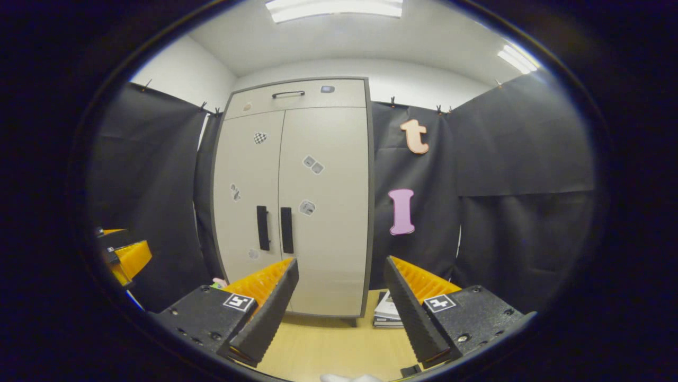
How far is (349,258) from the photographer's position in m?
0.46

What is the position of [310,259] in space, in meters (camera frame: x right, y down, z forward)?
(-0.088, 0.212, 0.460)

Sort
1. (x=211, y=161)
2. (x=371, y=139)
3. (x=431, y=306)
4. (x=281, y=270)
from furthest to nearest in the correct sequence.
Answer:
1. (x=211, y=161)
2. (x=371, y=139)
3. (x=281, y=270)
4. (x=431, y=306)

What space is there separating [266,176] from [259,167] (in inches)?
1.59

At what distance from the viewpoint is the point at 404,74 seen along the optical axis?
1.06 m

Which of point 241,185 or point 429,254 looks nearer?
point 241,185

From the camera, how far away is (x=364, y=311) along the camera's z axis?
476 mm

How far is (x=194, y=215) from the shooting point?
0.84m

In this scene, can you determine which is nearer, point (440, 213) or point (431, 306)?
point (431, 306)

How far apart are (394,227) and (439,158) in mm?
611

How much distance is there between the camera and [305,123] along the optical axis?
46.1cm

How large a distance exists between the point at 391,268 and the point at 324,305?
0.51 metres

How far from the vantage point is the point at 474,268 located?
76.9 cm

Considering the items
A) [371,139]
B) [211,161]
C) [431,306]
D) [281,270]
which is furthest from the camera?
[211,161]

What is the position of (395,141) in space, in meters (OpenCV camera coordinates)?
(0.356, -0.392, 1.005)

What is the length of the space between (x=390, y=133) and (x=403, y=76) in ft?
2.47

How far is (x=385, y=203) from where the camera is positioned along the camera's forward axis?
38.64 inches

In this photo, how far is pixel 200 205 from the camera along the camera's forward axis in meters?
0.87

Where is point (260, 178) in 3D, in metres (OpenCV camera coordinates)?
(-0.232, -0.055, 0.458)

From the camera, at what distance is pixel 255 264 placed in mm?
468

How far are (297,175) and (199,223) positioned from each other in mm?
1003

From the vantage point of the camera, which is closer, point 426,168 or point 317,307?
point 317,307

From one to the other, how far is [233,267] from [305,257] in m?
0.29
